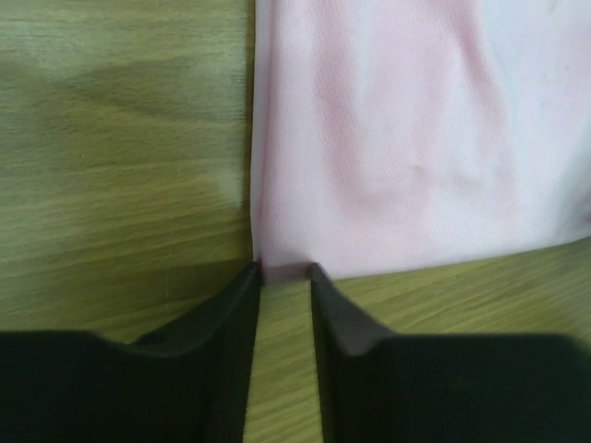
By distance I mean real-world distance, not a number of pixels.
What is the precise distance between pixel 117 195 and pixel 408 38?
125mm

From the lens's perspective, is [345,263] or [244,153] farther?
[345,263]

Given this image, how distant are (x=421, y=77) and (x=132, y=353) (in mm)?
151

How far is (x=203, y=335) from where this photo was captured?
0.077 meters

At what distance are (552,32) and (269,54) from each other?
0.146m

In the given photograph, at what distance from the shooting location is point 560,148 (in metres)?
0.199

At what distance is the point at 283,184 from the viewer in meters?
0.139

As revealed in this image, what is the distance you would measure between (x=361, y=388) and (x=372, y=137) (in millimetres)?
120

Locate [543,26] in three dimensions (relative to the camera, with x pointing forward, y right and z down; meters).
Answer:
(0.170, 0.117, -0.095)

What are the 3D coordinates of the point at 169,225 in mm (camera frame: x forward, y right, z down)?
(131, -47, 0)

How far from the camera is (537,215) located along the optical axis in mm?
209

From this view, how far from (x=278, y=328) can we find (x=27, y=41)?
0.448 feet

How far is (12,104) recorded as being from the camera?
0.332 feet

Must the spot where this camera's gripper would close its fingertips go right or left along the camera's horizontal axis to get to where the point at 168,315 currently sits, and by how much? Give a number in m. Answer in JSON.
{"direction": "left", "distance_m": 0.044}

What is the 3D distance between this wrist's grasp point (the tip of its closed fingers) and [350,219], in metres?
0.037

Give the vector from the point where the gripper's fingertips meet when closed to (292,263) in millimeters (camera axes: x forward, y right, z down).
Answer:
(3, 4, -3)

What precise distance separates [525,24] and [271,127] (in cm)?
13.3

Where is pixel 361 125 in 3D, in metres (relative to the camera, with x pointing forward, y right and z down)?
(0.145, 0.026, -0.041)

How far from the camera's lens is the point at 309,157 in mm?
141

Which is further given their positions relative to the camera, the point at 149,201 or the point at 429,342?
the point at 149,201

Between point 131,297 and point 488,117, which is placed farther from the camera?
point 488,117

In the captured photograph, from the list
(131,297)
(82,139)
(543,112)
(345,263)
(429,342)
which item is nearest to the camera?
(429,342)

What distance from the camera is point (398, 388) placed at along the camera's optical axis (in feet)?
0.102

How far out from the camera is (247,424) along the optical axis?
176 mm

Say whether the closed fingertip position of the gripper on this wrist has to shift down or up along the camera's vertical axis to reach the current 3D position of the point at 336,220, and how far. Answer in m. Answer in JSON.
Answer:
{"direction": "up", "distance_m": 0.021}

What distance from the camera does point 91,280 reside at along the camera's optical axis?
124mm

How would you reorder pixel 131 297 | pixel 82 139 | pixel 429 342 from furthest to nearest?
1. pixel 131 297
2. pixel 82 139
3. pixel 429 342
